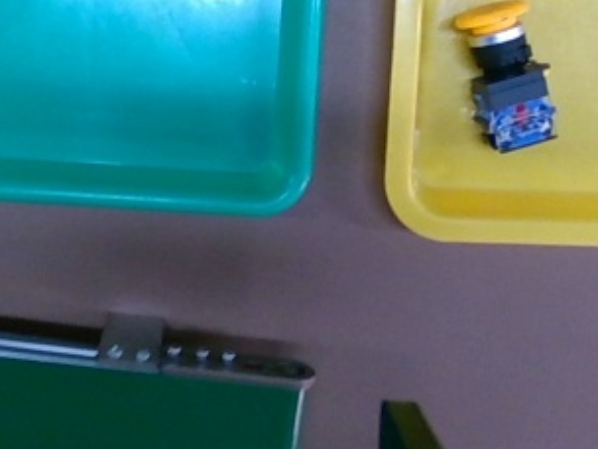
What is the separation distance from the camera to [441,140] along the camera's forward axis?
454 mm

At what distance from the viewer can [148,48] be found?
422 millimetres

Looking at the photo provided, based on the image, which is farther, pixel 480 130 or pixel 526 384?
pixel 526 384

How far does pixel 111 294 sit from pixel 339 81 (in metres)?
0.186

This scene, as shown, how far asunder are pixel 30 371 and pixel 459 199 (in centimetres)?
25.8

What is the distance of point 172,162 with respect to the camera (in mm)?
440

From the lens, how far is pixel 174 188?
1.412 ft

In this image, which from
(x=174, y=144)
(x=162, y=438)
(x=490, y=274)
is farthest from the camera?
(x=490, y=274)

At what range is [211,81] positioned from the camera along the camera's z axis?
16.96 inches

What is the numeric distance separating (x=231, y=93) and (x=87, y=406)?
0.188 m

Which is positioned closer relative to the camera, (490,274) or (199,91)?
(199,91)

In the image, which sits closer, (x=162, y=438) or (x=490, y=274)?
(x=162, y=438)

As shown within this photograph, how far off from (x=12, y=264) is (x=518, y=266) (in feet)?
0.996

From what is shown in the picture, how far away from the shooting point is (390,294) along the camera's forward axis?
475mm

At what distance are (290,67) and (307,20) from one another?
30 mm

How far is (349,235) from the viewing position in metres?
0.463

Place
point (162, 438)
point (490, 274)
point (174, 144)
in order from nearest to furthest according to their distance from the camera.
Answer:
point (162, 438)
point (174, 144)
point (490, 274)

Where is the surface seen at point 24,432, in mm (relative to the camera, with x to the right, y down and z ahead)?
(-144, 109, 399)

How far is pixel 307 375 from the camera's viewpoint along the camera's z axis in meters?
0.420

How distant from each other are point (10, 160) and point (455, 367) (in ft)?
0.971

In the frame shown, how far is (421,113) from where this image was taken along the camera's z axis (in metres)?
0.448

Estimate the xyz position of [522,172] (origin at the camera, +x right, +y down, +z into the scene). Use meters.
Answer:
(0.130, -0.032, 0.464)

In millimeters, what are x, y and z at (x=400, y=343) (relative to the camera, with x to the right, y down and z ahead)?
(60, 71, 483)
